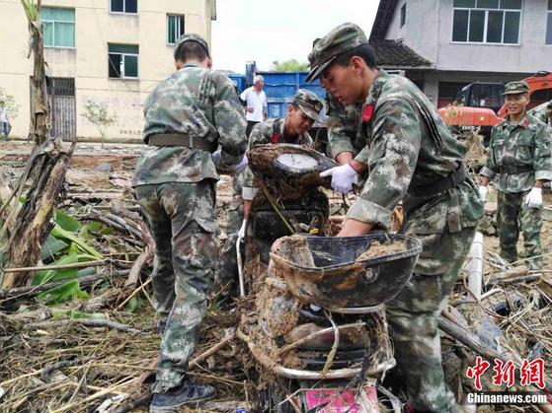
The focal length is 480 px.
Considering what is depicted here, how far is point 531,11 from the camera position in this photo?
753 inches

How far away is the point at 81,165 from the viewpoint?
11753 millimetres

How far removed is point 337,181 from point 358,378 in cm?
105

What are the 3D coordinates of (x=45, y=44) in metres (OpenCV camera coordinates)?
(-9.77, -6.88, 20.66)

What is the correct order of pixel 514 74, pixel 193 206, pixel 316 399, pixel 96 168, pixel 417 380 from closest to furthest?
pixel 316 399
pixel 417 380
pixel 193 206
pixel 96 168
pixel 514 74

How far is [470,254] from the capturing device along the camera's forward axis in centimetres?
364

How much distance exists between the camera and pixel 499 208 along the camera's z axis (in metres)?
5.83

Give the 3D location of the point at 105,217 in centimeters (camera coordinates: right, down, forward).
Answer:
(-211, 13, 602)

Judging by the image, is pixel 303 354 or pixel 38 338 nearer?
pixel 303 354

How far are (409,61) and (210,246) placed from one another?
712 inches

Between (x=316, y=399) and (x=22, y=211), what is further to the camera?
(x=22, y=211)

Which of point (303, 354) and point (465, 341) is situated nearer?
point (303, 354)

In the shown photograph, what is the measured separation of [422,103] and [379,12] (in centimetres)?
2629

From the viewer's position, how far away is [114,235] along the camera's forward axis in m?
5.81

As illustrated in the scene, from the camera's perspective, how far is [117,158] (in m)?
12.2

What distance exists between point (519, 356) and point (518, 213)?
298 cm

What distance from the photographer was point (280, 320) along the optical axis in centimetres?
211

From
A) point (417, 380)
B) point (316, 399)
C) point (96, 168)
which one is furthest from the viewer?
point (96, 168)

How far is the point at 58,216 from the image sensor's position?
5.29 m

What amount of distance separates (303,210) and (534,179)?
320 centimetres

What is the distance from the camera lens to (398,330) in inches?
96.8

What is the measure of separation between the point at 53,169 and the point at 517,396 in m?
3.92

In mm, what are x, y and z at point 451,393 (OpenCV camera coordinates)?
(889, 948, 2445)
